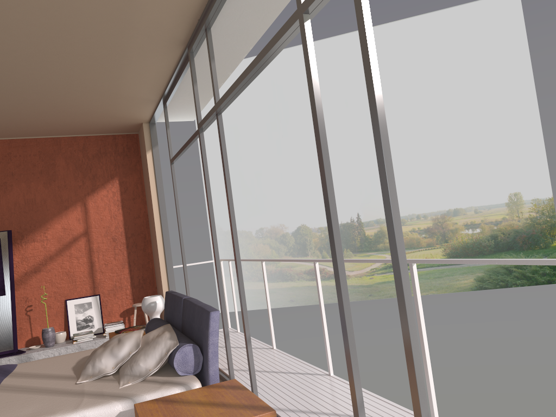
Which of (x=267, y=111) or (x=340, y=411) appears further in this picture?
(x=267, y=111)

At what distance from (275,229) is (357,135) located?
6.07 metres

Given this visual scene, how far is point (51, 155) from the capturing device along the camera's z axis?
6.88m

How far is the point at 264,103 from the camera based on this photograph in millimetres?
24218

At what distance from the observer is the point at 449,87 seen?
21.6m

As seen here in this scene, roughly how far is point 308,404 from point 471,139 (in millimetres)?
20158

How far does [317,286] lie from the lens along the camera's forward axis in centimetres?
419

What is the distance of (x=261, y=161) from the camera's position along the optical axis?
2423cm

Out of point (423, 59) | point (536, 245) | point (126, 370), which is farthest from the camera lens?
point (423, 59)

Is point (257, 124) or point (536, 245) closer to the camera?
point (536, 245)

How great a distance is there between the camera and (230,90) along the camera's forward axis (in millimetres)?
3411

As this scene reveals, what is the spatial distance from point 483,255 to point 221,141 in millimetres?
19877

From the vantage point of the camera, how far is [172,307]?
403 cm

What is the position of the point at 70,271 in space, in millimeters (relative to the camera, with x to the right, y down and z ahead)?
(-2944, 897, 6826)

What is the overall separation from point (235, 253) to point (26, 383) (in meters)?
1.70

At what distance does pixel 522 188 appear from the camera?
2072 centimetres

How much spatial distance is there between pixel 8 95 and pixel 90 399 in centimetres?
372

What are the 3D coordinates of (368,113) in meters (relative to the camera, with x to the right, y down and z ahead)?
(4.26, -4.46, 22.68)

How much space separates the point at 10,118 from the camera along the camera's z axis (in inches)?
230

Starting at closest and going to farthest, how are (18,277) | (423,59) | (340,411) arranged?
(340,411), (18,277), (423,59)

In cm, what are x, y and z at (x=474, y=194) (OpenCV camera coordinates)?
(870, -64, 2128)

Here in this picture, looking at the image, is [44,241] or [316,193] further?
[316,193]

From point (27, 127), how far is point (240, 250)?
1852 centimetres
